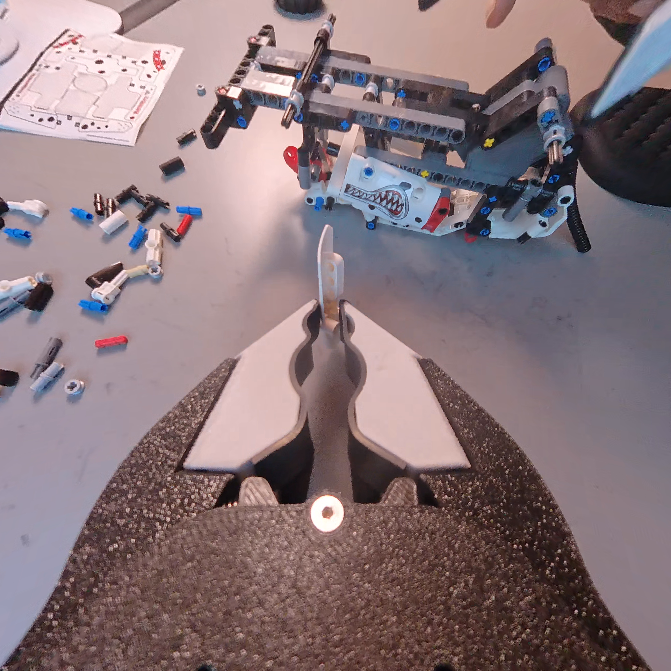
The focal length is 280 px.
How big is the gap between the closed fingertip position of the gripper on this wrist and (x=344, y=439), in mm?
71

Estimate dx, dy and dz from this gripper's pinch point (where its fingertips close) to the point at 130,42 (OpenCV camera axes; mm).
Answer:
(-190, -258, 109)

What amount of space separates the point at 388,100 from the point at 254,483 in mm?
321

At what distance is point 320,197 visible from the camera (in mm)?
193

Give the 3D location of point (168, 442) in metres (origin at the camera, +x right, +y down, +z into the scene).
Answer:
(-0.041, 0.026, 0.069)

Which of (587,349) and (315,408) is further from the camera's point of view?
(587,349)

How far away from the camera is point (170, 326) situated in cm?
16.8

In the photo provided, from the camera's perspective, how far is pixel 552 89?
12.3cm

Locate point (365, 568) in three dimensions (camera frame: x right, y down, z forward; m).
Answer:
(0.005, 0.038, 0.045)

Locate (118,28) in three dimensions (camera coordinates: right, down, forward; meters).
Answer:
(-0.206, -0.292, 0.268)

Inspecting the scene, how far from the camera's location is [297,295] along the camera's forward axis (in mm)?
181

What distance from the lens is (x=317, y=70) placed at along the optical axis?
0.15m

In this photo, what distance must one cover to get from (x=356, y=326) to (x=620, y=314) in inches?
7.73

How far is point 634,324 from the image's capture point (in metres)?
0.19

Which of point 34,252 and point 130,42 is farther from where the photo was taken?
point 130,42

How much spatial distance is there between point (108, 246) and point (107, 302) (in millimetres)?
45

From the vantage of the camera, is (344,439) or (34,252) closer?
(344,439)

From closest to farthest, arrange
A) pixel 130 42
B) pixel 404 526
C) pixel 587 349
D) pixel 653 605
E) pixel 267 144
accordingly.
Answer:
pixel 404 526 → pixel 653 605 → pixel 587 349 → pixel 267 144 → pixel 130 42

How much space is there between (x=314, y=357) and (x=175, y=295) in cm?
9.5

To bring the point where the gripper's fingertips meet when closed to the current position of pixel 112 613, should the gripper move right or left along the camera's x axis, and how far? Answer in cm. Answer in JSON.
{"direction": "left", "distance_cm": 3.2}

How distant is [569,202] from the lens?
158 mm

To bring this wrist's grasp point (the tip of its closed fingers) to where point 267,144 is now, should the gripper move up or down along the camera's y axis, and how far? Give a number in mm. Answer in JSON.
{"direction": "up", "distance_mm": 140}

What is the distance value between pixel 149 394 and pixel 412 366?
0.14 metres

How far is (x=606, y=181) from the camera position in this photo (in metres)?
0.23

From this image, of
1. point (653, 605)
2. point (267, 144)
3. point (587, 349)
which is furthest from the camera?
point (267, 144)

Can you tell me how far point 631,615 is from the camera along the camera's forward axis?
5.13 inches

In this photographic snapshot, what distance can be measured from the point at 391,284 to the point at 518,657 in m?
0.17
